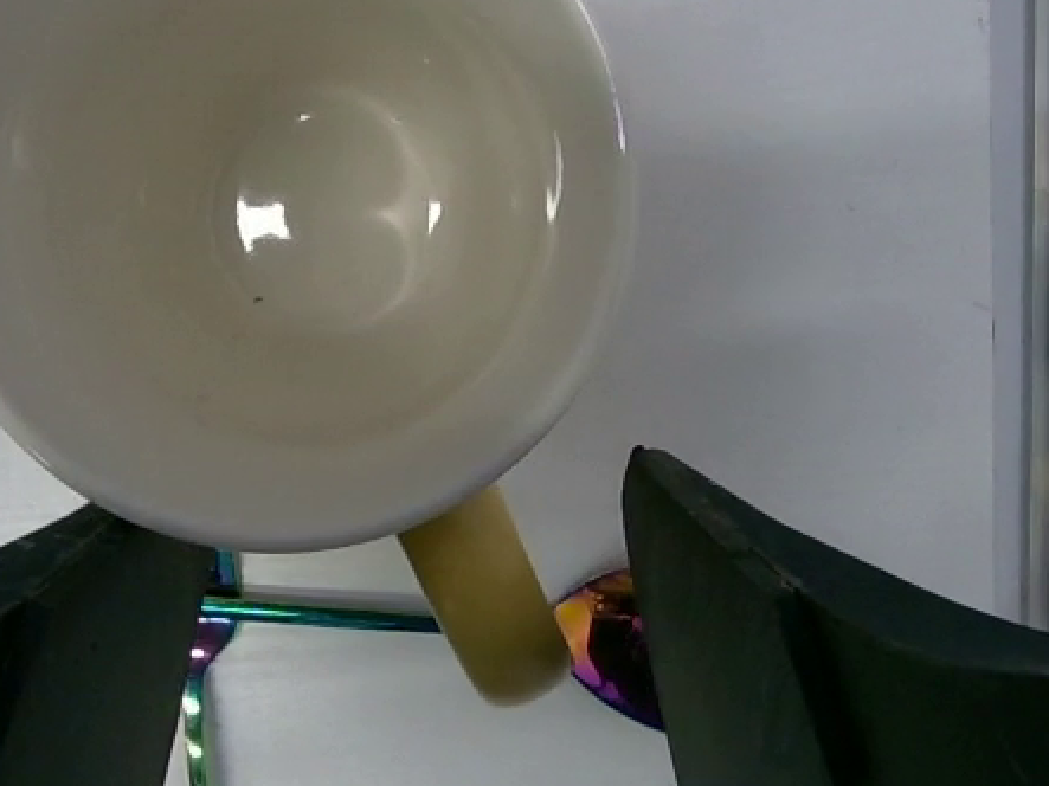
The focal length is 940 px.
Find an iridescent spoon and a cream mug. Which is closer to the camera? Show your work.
Iridescent spoon: at (600, 621), depth ~ 20.5 cm
Cream mug: at (278, 126), depth ~ 17.8 cm
Depths: 17.8 < 20.5
Closer: cream mug
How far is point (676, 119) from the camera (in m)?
0.206
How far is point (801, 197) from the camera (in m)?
0.209
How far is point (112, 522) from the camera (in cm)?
10.6
